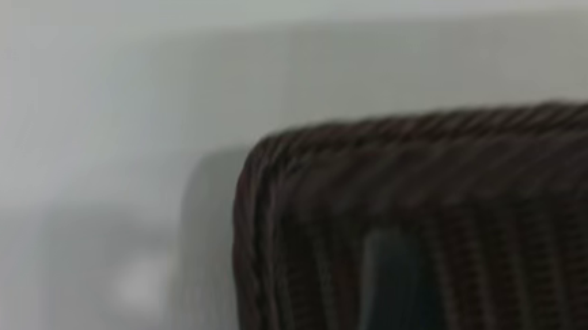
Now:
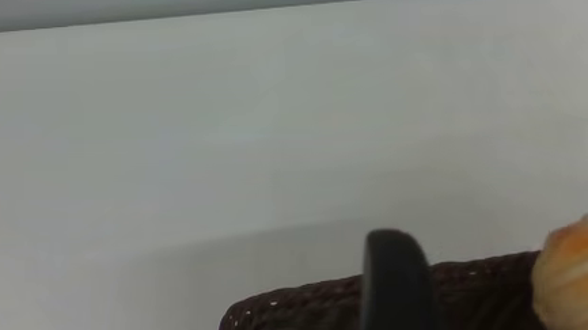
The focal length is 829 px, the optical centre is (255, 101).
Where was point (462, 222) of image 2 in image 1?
[549, 35]
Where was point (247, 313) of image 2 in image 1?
[283, 149]
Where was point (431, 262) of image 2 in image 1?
[504, 84]
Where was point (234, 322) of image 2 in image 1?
[264, 160]
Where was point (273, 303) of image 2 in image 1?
[319, 140]
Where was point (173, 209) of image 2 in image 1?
out of view
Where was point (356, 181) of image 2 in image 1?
out of view
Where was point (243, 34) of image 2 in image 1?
out of view
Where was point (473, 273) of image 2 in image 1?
[584, 120]
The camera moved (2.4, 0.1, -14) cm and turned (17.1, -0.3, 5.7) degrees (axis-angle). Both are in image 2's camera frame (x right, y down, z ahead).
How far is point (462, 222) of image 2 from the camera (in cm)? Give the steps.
In image 1: (549, 35)
Lens distortion: small
Without the rotation = (549, 35) rotated by (-17.1, 0.3, -5.7) degrees = (563, 255)
Disparity in x = 563 - 462 = 101 px
Pixels from centre = 563 - 255 = 308 px
Depth = (focal length * move right - pixels from centre * move ahead) / disparity = (829 * 2.4 - 308 * (-14)) / 101 = (1989.6 - (-4312)) / 101 = 6301.6 / 101 = 62.4 cm
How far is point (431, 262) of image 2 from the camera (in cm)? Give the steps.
In image 1: (504, 84)
Lens distortion: small
Without the rotation = (504, 84) rotated by (-17.1, 0.3, -5.7) degrees = (527, 311)
Disparity in x = 527 - 431 = 96 px
Pixels from centre = 527 - 255 = 272 px
Depth = (focal length * move right - pixels from centre * move ahead) / disparity = (829 * 2.4 - 272 * (-14)) / 96 = (1989.6 - (-3808)) / 96 = 5797.6 / 96 = 60.4 cm
